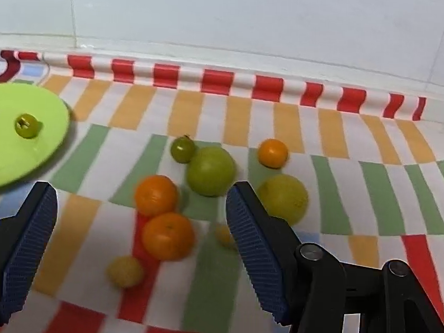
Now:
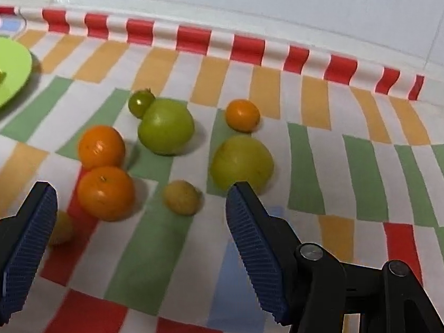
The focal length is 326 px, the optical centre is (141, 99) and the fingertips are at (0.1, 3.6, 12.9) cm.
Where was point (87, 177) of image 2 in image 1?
[150, 224]
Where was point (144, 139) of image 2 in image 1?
[193, 184]
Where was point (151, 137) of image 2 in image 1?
[201, 182]
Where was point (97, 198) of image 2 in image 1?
[164, 243]
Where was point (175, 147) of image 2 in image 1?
[220, 188]
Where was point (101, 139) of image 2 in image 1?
[156, 188]
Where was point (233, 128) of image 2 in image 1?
[265, 165]
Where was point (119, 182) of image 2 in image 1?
[182, 227]
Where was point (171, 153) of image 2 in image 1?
[216, 194]
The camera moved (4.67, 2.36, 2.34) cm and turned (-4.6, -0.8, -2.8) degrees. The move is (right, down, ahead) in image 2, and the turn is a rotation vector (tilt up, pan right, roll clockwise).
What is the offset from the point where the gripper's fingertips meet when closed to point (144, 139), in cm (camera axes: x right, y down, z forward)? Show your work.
In image 1: (193, 184)
Lens distortion: small
Without the rotation = (193, 184) rotated by (4.6, 0.8, 2.8) degrees = (193, 159)
Parallax in x = 193 − 144 = 49 px
Pixels from centre = 193 − 141 = 52 px
Depth = (focal length × move right − pixels from centre × move ahead) ÷ parallax = (326 × 4.67 − 52 × 2.34) ÷ 49 = (1522.42 − 121.68) ÷ 49 = 1400.74 ÷ 49 = 28.6 cm
Right of the camera = (x − centre x) × depth ÷ focal length = (144 − 141) × 28.6 ÷ 326 = 0.3 cm
Down from the camera = (y − centre y) × depth ÷ focal length = (139 − 99) × 28.6 ÷ 326 = 3.5 cm
Offset = (right, down, depth) − fingertips = (0.3, 3.5, 28.6) − (0.1, 3.6, 12.9) = (0.2, -0.1, 15.7) cm
Between the fingers? no
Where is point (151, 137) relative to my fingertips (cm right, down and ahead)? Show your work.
In image 1: (201, 182)
Lens distortion: small
Without the rotation = (201, 182) rotated by (4.6, 0.8, 2.8) degrees = (201, 158)
Parallax in x = 201 − 151 = 50 px
Pixels from centre = 201 − 141 = 60 px
Depth = (focal length × move right − pixels from centre × move ahead) ÷ parallax = (326 × 4.67 − 60 × 2.34) ÷ 50 = (1522.42 − 140.4) ÷ 50 = 1382.02 ÷ 50 = 27.6 cm
Right of the camera = (x − centre x) × depth ÷ focal length = (151 − 141) × 27.6 ÷ 326 = 0.8 cm
Down from the camera = (y − centre y) × depth ÷ focal length = (137 − 99) × 27.6 ÷ 326 = 3.2 cm
Offset = (right, down, depth) − fingertips = (0.8, 3.2, 27.6) − (0.1, 3.6, 12.9) = (0.7, -0.4, 14.7) cm
Between the fingers? no
